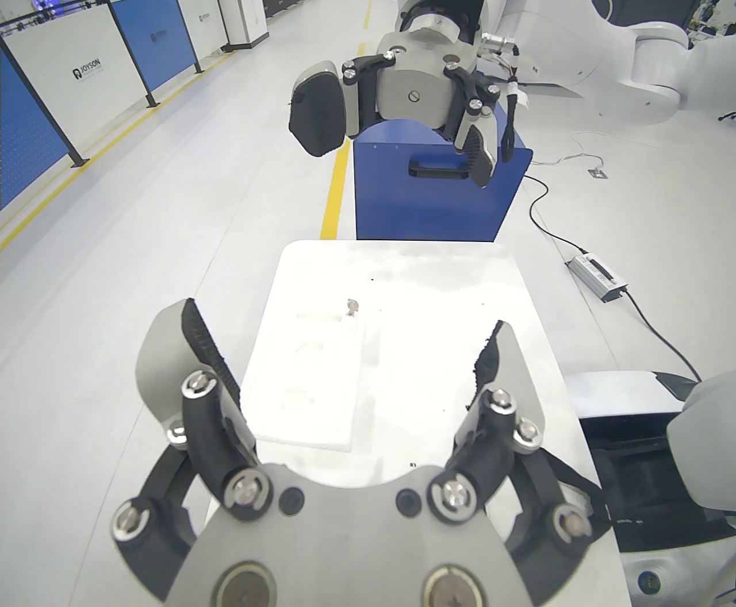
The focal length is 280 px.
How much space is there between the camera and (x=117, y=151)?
253.3 centimetres

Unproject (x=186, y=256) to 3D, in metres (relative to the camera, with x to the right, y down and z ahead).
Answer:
(-0.988, -0.305, 1.609)

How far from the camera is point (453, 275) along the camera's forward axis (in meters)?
0.66

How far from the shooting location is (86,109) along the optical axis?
2453mm

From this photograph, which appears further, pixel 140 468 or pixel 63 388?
pixel 63 388

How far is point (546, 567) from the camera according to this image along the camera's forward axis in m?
0.05

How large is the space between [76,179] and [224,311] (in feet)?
7.73

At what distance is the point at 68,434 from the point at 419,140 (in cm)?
165.6

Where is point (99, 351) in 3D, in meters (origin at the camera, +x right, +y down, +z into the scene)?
(-1.215, 0.208, 1.254)

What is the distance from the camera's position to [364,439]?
453 mm

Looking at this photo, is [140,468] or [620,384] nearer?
[620,384]

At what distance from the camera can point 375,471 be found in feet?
1.39

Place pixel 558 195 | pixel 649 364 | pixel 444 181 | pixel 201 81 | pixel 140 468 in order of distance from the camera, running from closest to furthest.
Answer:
pixel 444 181, pixel 140 468, pixel 649 364, pixel 558 195, pixel 201 81

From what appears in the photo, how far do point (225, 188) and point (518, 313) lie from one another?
2.15m

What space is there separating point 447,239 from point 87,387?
1599mm

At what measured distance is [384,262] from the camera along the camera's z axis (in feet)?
2.28

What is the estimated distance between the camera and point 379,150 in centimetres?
63.3
